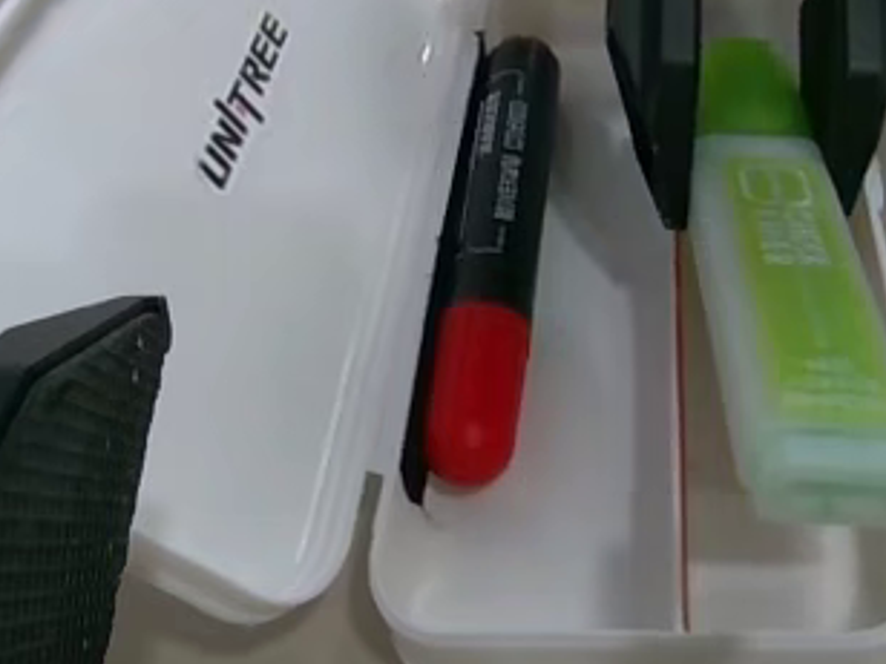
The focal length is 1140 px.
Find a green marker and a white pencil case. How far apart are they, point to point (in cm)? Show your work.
Green marker: at (798, 326), depth ≈ 17.3 cm
White pencil case: at (248, 119), depth ≈ 21.4 cm
Gap across the image ≈ 9.9 cm
Depth gap = 21.4 - 17.3 = 4.1 cm
Total distance = √(gap across the image² + depth gap²) = √(9.9² + 4.1²) = 10.7 cm
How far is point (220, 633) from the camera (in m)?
0.188
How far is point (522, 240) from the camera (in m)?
0.219
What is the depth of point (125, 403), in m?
0.091
